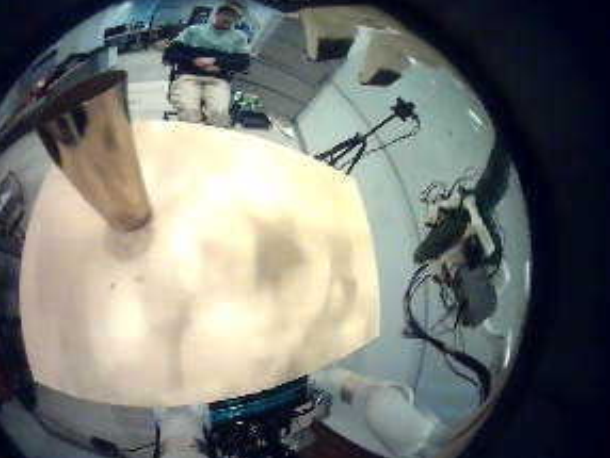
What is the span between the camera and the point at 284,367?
1.044ft

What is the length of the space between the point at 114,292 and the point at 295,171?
25.07 inches

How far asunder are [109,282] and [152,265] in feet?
0.317

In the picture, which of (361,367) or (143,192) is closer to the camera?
(143,192)

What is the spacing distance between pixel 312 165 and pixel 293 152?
0.097m

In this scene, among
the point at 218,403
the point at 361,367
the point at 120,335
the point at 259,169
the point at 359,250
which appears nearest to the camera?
the point at 120,335

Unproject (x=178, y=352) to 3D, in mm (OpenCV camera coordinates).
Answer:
(-220, 234, 173)

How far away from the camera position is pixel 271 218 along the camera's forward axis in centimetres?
44.3

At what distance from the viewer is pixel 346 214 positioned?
0.734m

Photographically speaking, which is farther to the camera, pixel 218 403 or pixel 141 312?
pixel 218 403

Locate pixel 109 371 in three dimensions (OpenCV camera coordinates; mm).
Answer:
(-326, 258, 54)

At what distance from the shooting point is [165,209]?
0.832 feet

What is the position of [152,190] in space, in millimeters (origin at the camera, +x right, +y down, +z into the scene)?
(-318, -108, 245)

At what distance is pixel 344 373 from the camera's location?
1.267 ft

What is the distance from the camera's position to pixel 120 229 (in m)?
0.164

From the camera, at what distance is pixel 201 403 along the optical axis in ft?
0.506

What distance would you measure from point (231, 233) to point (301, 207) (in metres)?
0.264

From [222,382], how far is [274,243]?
363 mm

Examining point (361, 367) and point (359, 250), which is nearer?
point (359, 250)

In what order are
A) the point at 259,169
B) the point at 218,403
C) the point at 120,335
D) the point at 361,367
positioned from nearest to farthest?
1. the point at 120,335
2. the point at 218,403
3. the point at 259,169
4. the point at 361,367

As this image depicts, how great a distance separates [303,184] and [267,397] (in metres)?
0.707

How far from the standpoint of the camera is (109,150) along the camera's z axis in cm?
7.4

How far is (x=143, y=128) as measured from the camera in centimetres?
26.9
